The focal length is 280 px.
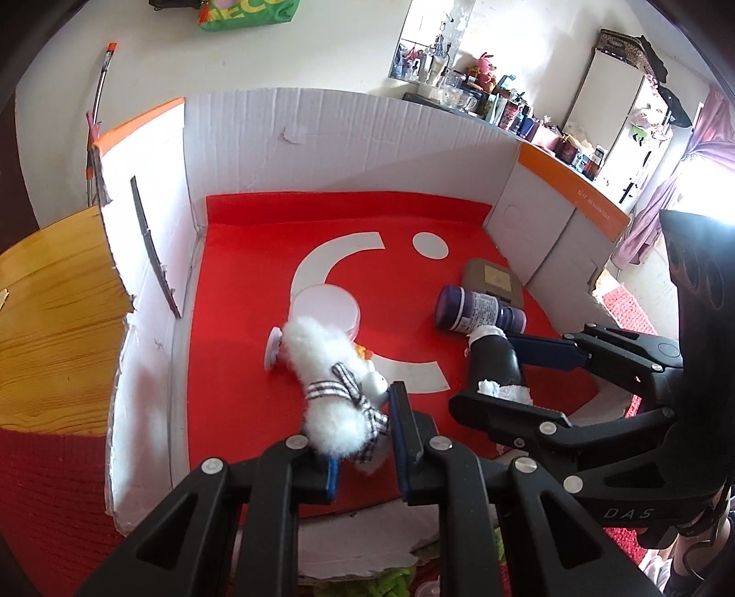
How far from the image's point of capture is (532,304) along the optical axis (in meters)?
0.208

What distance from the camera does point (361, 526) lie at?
0.093 meters

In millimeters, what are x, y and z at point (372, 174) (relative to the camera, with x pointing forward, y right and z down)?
(204, 4, -113)

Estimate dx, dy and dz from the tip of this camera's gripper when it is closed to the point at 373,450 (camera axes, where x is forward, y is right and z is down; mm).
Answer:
(-37, 2, 13)

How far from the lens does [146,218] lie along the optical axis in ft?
0.303

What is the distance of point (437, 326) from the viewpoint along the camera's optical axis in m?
0.172

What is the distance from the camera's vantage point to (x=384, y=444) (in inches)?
3.73

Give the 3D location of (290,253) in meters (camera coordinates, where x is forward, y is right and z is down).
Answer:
(0.189, -0.054, -0.044)

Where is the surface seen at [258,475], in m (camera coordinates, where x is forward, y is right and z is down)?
(0.062, -0.029, 0.042)

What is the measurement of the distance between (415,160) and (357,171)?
0.050 metres

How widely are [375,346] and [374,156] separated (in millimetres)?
145

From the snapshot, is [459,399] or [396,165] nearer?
[459,399]

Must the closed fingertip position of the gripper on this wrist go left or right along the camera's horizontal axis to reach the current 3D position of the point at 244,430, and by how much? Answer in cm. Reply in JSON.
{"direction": "left", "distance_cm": 5.5}

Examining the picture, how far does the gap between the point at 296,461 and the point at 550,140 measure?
177.1 cm

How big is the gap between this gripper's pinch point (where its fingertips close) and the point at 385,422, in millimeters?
36

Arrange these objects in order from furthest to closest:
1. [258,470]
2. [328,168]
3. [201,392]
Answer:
[328,168] → [201,392] → [258,470]

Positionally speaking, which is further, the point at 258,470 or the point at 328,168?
the point at 328,168

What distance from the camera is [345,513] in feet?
0.316

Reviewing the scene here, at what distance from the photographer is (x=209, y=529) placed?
42mm

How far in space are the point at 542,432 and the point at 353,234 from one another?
18.9 cm

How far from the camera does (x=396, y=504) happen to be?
0.335 feet

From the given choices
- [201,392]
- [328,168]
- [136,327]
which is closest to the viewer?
[136,327]

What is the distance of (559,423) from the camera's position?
8.2 cm

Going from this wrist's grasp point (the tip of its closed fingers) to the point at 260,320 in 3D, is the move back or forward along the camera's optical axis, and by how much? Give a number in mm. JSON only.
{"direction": "forward", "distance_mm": 20}

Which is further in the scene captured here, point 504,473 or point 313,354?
point 313,354

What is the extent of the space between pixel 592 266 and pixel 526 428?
0.498ft

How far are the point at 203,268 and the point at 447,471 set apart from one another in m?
0.181
